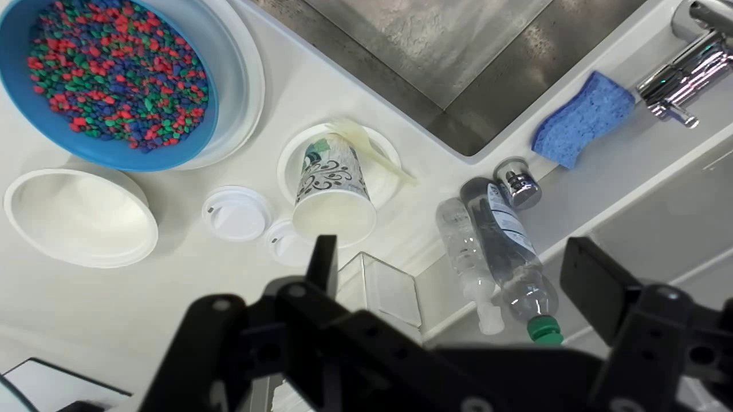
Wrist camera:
Query: Let me know the depth of the surface at (633,229). Report lengths in cm. Just the number.
Result: 44.6
Query: I need to know: is the surface at (300,201) over 21 centimetres from the camera?
Result: yes
Query: i need the depth for the surface at (142,208)
Report lengths in cm. Just the number.
Result: 47.5
Query: What's the depth of the surface at (487,392) in this frame (cm)? Just the number.
Result: 7.2
Query: Report the depth value at the surface at (713,86). Report lengths in cm. Just the number.
Result: 42.3
